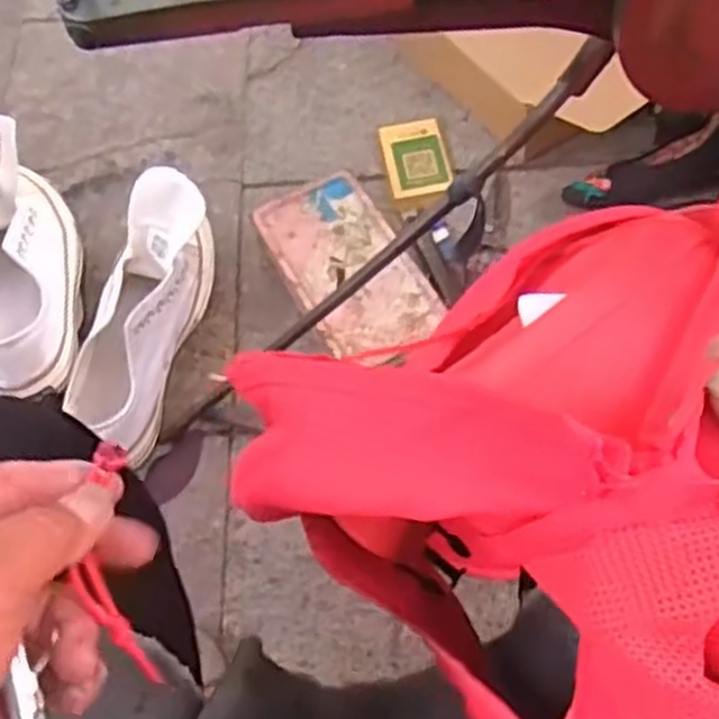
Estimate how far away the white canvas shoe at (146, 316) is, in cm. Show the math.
Edge pixels: (189, 177), (102, 439)
True size parallel to the image plane ≈ 25.9 cm
Size in pixels = √((189 - 102)² + (439 - 177)²) = 276 px
Focal length ≈ 860 px
Distance = focal length · true size / size in pixels = 860 · 25.9 / 276 = 80.7 cm
